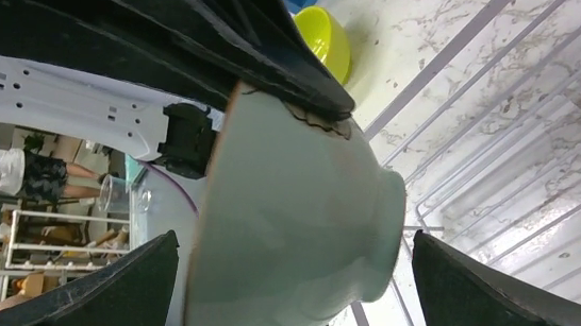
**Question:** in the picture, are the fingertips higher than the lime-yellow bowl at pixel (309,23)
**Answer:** No.

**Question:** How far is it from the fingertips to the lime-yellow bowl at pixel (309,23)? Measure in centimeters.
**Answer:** The lime-yellow bowl at pixel (309,23) sits 38.8 cm from the gripper's fingertips.

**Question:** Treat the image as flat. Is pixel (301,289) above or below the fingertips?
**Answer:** In the image, pixel (301,289) is below the fingertips.

